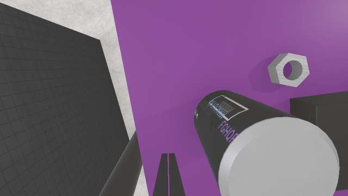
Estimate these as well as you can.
Of the two, the can near x=264, y=148 and the point at x=30, y=112, the farther is the point at x=30, y=112.
The nut near x=296, y=72 lies at a distance from the can near x=264, y=148 of about 14.8cm.
The point at x=30, y=112 and the point at x=221, y=40 sit about 42.7cm from each other.
The point at x=189, y=124 and the point at x=328, y=89 are 16.4cm apart.
The nut near x=296, y=72 lies at roughly 20.2cm from the camera.
The z-distance from the camera to the point at x=328, y=89 is 21.5cm.
